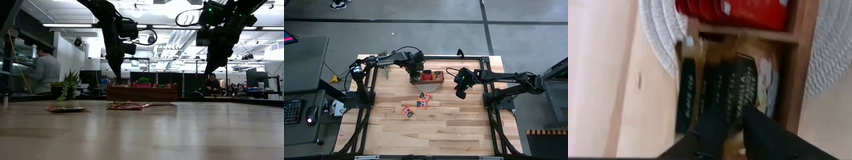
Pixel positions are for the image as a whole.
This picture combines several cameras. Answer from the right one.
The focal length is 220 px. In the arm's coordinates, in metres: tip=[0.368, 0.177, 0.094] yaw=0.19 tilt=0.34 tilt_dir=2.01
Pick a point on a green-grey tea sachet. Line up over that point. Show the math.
Green-grey tea sachet: pixel (744, 82)
Going straight down, the gripper lands at: (737, 115)
Offset right in the picture ≈ 0.003 m
Offset up in the picture ≈ 0.016 m
Picture right, in the arm's axes = (cos(yaw), sin(yaw)) = (cos(0.19), sin(0.19)) = (0.982, 0.189)
Picture up, in the arm's axes = (-sin(yaw), cos(yaw)) = (-0.189, 0.982)
Move = offset right × picture right + offset up × picture up = 0.003 × (0.982, 0.189) + 0.016 × (-0.189, 0.982) = (0.000, 0.016) m
Target = tip + move = (0.368, 0.177) + (0.000, 0.016) = (0.368, 0.193) m
Length of the move = √(0.000² + 0.016²) = 0.016 m
Lined up before moving (within 0.02 m)? 0.016 < 0.02, so yes
